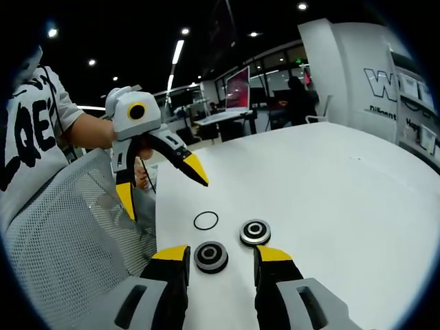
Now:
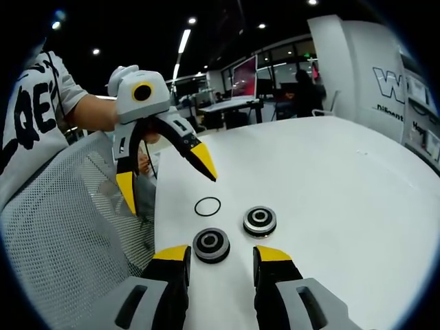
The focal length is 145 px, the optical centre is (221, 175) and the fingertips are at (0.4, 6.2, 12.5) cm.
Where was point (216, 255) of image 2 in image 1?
[215, 266]
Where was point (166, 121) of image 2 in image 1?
[158, 137]
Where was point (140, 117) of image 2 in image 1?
[135, 134]
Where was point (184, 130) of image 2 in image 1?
[176, 144]
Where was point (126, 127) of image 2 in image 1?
[122, 144]
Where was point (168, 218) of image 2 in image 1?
[168, 232]
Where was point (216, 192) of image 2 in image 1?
[213, 206]
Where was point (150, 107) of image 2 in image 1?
[144, 125]
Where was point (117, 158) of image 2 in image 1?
[115, 171]
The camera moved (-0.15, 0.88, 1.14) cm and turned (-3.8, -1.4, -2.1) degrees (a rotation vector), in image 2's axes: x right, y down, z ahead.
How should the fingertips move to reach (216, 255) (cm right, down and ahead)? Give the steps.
Same point in image 1: (215, 266)
Lens distortion: too large to triangulate
Depth: about 13.8 cm
Right of the camera: about -0.5 cm
Down from the camera: about 8.5 cm
From the fingertips = (right, down, depth) - fingertips = (-0.5, 8.5, 13.8) - (0.4, 6.2, 12.5) = (-0.9, 2.3, 1.3) cm
Between the fingers? no
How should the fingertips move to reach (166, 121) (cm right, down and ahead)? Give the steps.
Same point in image 1: (158, 137)
Lens distortion: small
Without the rotation = (158, 137) rotated by (3.8, 1.4, 2.1) degrees = (163, 125)
Parallax in y = 125 - 121 = 4 px, too small to triangulate
Depth: about 18.1 cm
Right of the camera: about -7.7 cm
Down from the camera: about -7.5 cm
From the fingertips = (right, down, depth) - fingertips = (-7.7, -7.5, 18.1) - (0.4, 6.2, 12.5) = (-8.1, -13.7, 5.6) cm
Between the fingers? no
